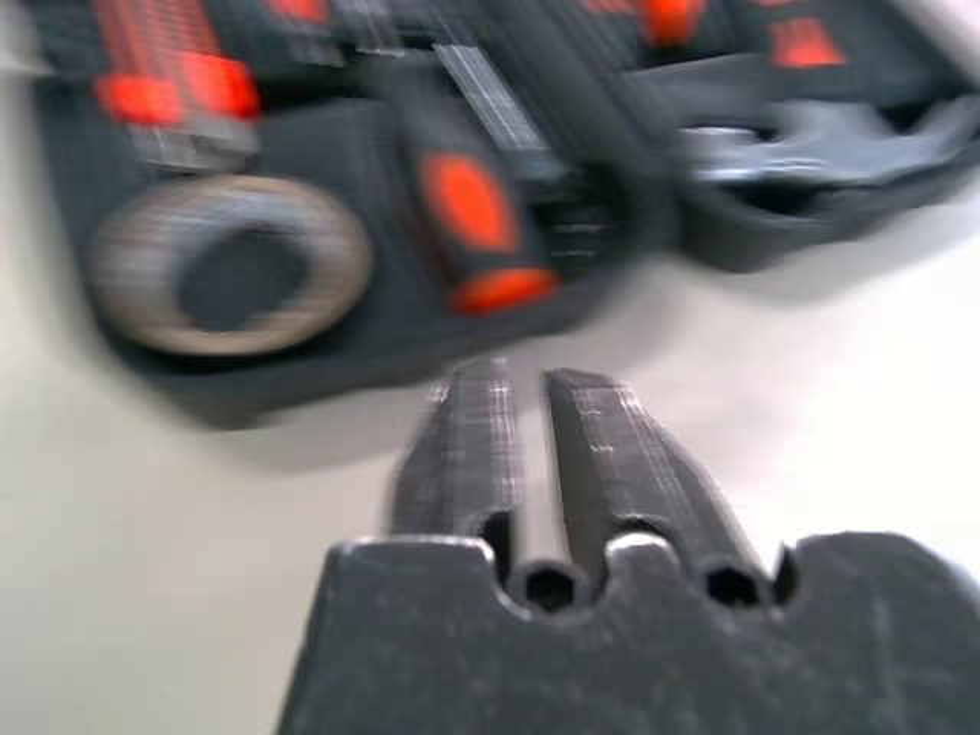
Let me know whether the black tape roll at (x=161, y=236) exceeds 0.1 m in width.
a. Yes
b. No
b. No

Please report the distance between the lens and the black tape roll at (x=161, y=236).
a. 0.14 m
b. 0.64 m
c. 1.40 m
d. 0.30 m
a. 0.14 m

